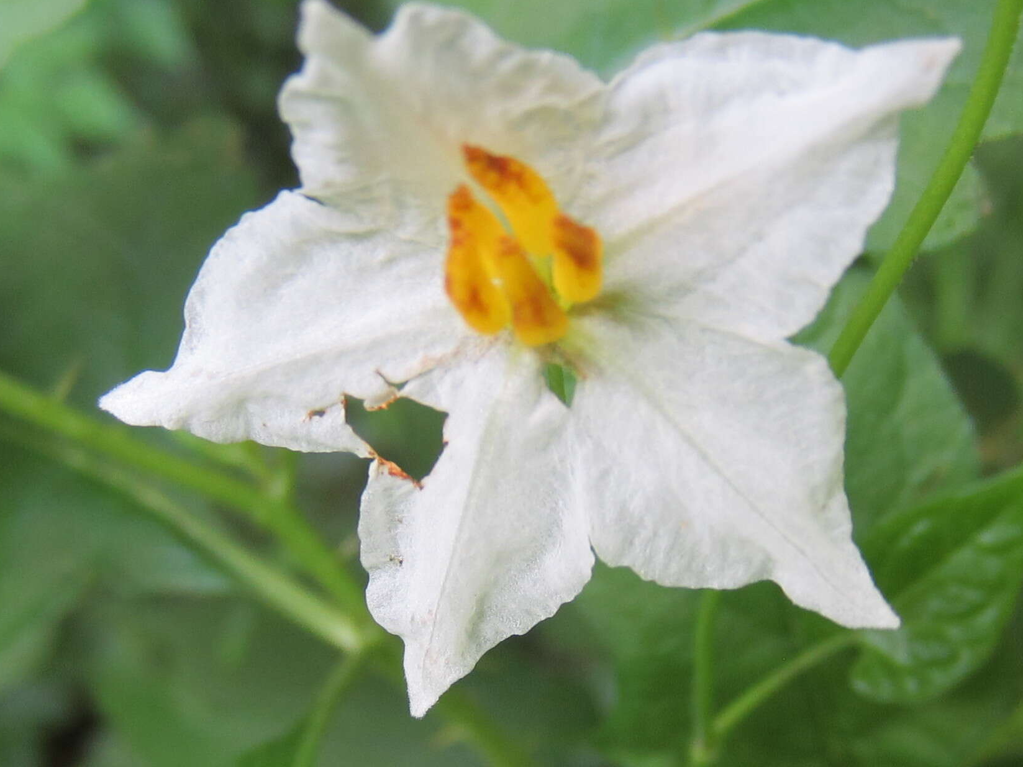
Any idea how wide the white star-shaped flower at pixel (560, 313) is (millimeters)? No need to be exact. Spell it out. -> Twenty-four millimetres
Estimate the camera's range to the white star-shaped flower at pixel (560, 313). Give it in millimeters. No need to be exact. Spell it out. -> Sixty millimetres
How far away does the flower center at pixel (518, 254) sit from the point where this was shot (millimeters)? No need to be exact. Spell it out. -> Sixty millimetres
